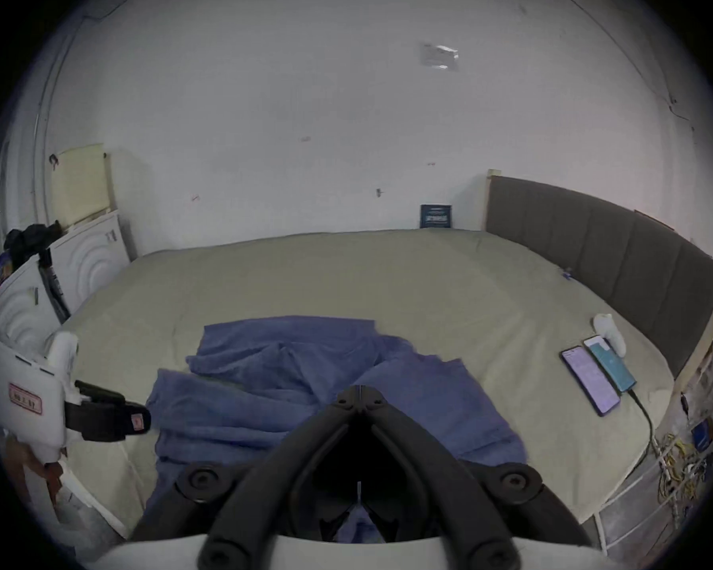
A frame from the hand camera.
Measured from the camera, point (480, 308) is 46 centimetres away.
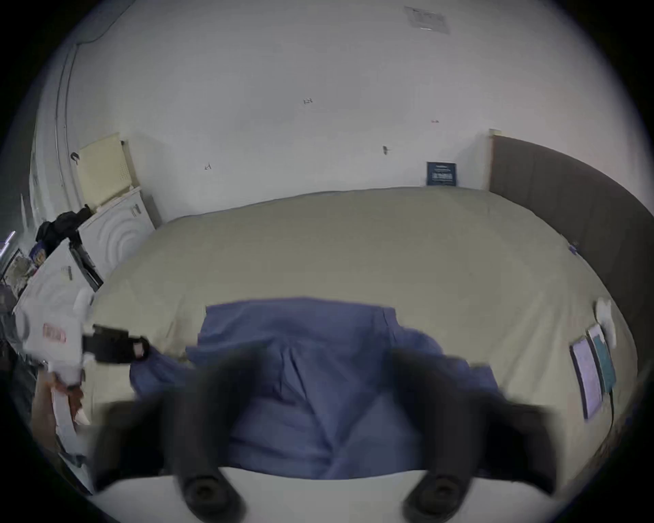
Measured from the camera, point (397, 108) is 68 centimetres away.
